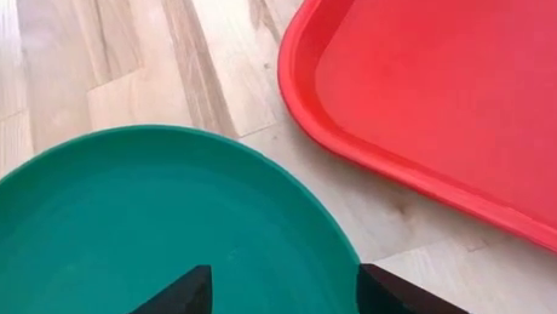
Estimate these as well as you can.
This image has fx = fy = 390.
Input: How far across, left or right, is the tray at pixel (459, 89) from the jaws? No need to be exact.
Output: It's 11 centimeters to the right.
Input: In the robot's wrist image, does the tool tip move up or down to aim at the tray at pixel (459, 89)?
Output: Up.
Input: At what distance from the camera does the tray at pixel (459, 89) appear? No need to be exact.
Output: 22 centimeters, roughly.
